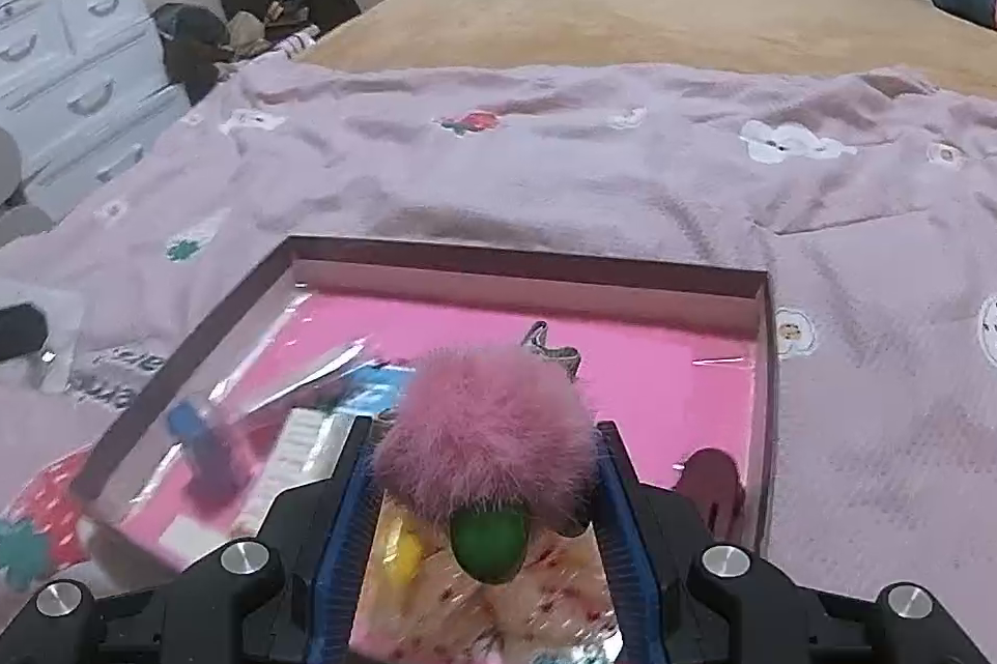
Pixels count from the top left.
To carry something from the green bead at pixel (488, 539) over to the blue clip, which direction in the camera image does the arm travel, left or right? left
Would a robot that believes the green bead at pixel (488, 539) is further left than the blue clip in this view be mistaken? yes
